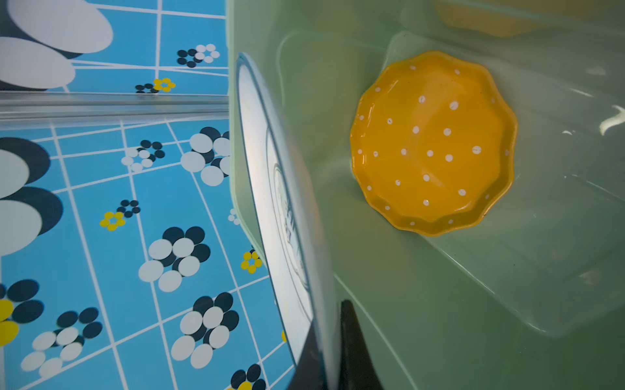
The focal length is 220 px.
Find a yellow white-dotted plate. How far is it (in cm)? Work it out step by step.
Position in the image: (432, 145)
Edge pixels: (350, 138), (514, 149)
Size in the image = √((514 - 350)² + (149 - 138)²) = 164 px
Actual size ≈ 18.3 cm
Depth = focal length × actual size / size in the image = 220 × 18.3 / 164 = 24.5 cm
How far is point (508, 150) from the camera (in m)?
0.201
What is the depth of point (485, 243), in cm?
24.5
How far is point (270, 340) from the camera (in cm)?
47.1
